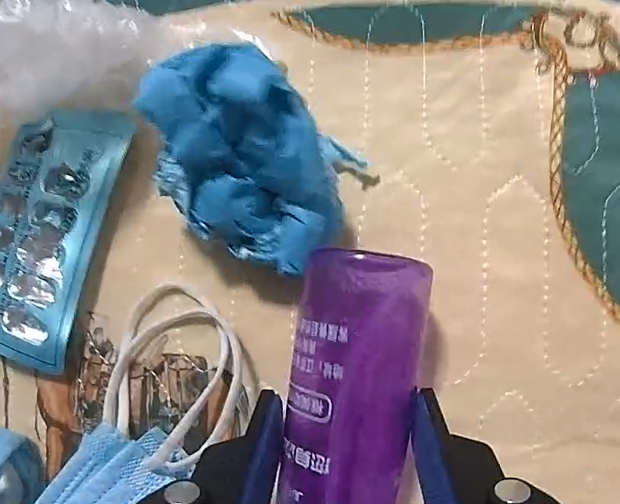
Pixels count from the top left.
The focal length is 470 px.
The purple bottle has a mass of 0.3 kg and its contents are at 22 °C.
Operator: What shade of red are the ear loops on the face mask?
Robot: They're white, not red.
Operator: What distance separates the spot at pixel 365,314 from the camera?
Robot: around 10.2 centimeters
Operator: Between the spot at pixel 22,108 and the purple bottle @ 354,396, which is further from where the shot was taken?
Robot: the spot at pixel 22,108
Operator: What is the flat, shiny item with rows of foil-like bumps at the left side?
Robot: It looks like a blister pack, the kind used for pills.
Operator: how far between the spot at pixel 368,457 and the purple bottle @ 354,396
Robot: around 1.5 centimeters
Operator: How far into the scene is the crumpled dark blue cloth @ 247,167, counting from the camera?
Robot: around 12.3 centimeters
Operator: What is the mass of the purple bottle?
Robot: 0.3 kg
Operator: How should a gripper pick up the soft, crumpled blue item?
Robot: Pinch a raised fold gently and lift.
